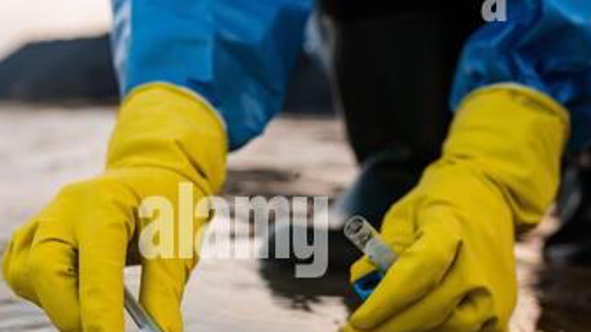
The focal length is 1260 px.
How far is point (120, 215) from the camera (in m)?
0.873
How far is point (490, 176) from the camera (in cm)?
99.7
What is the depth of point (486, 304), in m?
0.929
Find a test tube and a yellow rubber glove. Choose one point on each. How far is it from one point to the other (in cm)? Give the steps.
Test tube: pixel (369, 243), depth ≈ 92.1 cm
Yellow rubber glove: pixel (114, 223), depth ≈ 86.5 cm
Offset in the image plane ≈ 18.1 cm
Depth offset = 92.1 - 86.5 = 5.6 cm
Total distance = √(offset in the image plane² + depth offset²) = √(18.1² + 5.6²) = 18.9 cm
